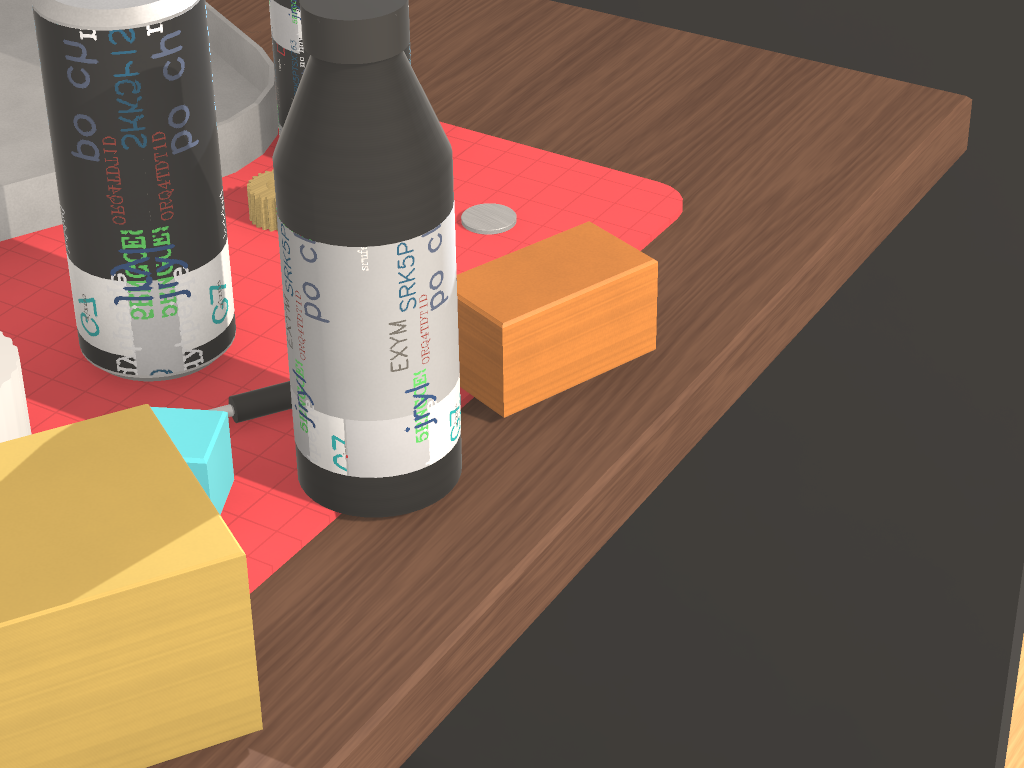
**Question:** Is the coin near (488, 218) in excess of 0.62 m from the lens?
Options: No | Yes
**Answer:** Yes

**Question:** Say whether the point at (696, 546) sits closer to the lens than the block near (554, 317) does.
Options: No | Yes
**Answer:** No

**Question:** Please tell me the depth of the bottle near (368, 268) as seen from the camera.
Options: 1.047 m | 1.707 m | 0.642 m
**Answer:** 0.642 m

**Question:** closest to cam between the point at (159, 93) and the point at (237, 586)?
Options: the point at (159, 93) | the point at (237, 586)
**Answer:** the point at (237, 586)

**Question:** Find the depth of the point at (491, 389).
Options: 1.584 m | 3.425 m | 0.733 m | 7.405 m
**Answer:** 0.733 m

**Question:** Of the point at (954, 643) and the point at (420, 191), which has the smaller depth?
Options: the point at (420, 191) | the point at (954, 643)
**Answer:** the point at (420, 191)

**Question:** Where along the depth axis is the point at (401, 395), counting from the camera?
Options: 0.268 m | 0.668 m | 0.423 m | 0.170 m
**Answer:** 0.668 m

